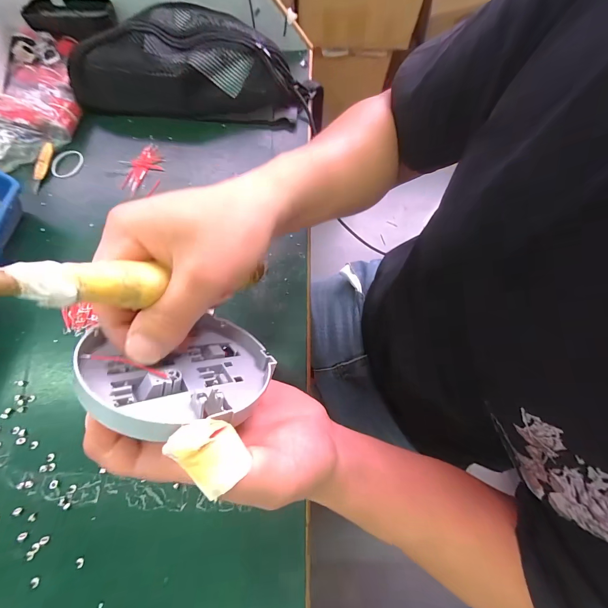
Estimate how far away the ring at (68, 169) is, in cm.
37.1
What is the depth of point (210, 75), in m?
0.346
